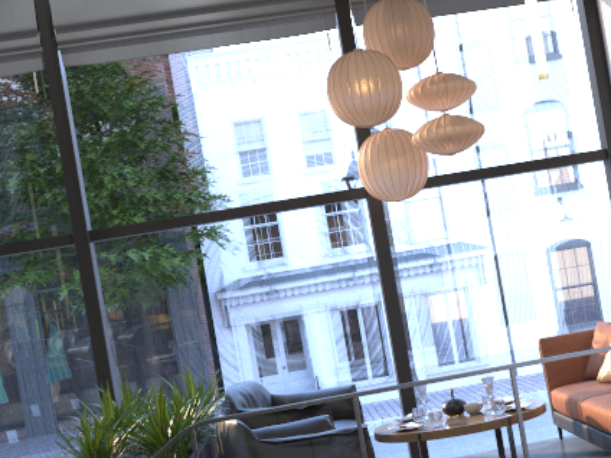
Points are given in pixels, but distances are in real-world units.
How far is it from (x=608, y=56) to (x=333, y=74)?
2.51 metres

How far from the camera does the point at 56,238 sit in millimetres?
9233

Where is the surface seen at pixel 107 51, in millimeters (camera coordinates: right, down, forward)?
(-1379, -1254, 9292)

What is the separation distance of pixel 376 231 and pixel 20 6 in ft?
9.60

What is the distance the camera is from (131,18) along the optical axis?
9.23 m

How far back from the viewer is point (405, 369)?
917cm

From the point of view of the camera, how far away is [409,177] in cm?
815

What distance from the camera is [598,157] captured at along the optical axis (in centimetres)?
931

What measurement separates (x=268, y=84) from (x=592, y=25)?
57.4ft

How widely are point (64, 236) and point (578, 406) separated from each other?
3772 mm

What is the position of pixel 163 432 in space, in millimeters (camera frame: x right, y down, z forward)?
(-797, 1162, 7426)

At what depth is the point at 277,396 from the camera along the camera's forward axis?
9.06m

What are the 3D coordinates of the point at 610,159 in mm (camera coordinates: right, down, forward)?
(2245, -519, 9257)

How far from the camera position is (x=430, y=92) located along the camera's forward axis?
8173mm

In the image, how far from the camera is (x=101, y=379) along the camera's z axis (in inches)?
360

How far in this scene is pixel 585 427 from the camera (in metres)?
7.98
